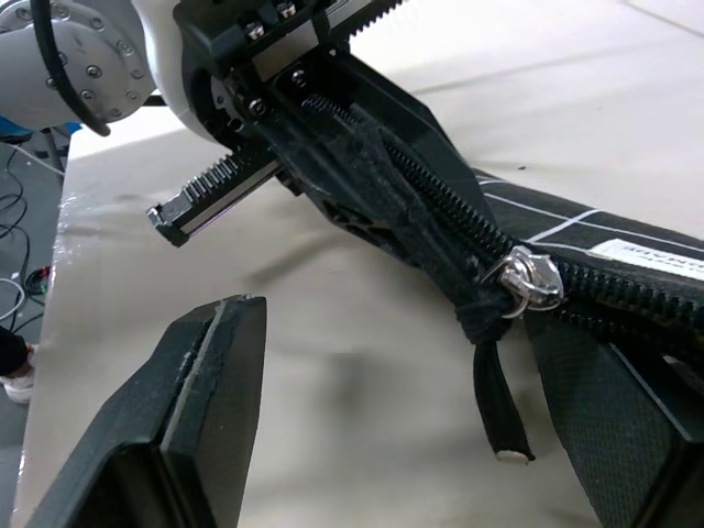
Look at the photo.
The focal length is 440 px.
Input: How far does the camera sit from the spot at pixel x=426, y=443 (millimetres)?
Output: 125
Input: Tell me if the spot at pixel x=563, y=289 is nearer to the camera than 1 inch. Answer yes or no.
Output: No.
